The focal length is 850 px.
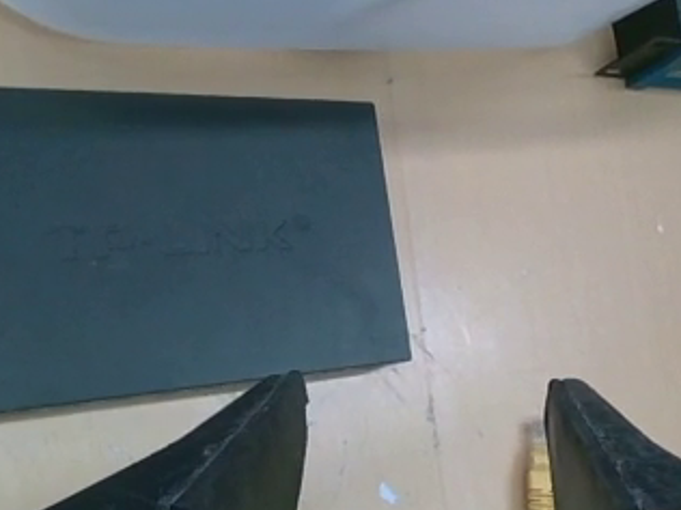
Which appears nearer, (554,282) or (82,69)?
(82,69)

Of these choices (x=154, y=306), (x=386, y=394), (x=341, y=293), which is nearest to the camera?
(x=154, y=306)

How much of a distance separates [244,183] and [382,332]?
7.1cm

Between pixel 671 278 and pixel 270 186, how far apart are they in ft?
0.688

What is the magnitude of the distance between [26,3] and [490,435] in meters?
0.227

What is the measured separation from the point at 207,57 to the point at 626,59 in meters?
0.193

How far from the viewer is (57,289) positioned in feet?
0.875

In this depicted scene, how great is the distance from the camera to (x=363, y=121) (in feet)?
1.052

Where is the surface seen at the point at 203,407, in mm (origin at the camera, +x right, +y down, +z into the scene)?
(-47, 53, 299)

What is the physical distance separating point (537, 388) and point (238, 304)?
0.140 m

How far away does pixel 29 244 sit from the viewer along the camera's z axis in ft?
0.875

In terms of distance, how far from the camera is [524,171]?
1.232ft

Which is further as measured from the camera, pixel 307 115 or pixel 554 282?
pixel 554 282

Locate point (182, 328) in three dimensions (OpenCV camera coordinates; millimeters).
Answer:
(-50, 24, 278)

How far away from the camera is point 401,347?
1.002 ft

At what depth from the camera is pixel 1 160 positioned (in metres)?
0.270

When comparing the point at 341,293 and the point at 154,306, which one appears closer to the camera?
the point at 154,306

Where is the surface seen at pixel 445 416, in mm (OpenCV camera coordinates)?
(42, 65, 332)

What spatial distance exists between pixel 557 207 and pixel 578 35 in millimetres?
78

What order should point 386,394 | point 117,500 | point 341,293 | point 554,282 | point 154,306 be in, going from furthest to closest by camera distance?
point 554,282, point 386,394, point 341,293, point 154,306, point 117,500

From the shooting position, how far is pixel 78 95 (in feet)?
0.930

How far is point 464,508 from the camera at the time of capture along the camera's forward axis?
12.83 inches

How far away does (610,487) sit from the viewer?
3.47 inches
